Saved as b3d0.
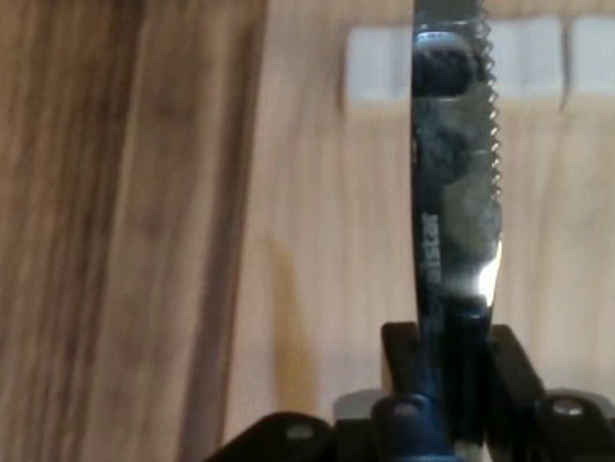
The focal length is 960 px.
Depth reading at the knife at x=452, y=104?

17.0 cm

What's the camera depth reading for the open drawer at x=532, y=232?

47.0 cm

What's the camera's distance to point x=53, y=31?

40.1 cm

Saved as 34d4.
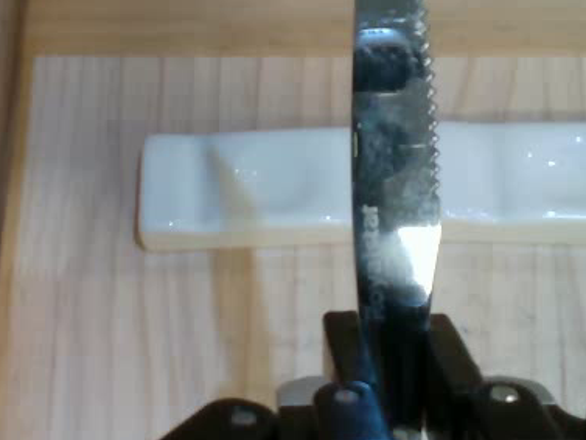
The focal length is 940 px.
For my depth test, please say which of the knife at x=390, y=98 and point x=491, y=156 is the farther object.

point x=491, y=156

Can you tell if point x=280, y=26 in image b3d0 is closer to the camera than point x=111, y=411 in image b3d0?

nope

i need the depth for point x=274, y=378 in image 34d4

35.1 cm

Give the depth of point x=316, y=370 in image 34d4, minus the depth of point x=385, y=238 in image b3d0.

-12.5 cm

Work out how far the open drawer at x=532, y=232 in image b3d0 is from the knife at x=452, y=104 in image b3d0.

31.2 cm

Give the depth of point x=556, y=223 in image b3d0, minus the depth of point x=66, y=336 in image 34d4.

11.4 cm

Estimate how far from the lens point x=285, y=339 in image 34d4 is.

35.6 cm

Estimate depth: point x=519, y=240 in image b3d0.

47.0 cm

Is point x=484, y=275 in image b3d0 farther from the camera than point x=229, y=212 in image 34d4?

nope

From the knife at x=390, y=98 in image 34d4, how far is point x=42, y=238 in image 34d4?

22.9 cm

